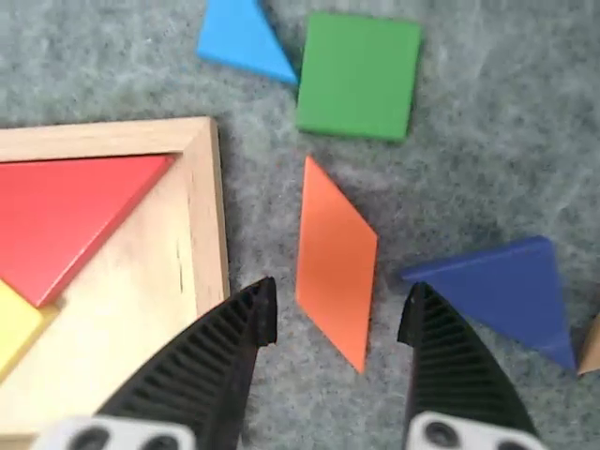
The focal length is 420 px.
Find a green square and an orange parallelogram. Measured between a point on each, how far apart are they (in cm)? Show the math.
Green square: at (358, 74), depth ~ 13.1 cm
Orange parallelogram: at (336, 258), depth ~ 13.6 cm
Gap in the image plane ~ 5.8 cm
Depth gap = 13.6 - 13.1 = 0.5 cm
Total distance = sqrt(gap in the image plane**2 + depth gap**2) = sqrt(5.8**2 + 0.5**2) = 5.8 cm
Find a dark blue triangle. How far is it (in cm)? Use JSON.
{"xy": [506, 286], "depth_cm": 13.8}
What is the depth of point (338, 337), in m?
0.140
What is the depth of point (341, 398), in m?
0.153
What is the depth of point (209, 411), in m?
0.080
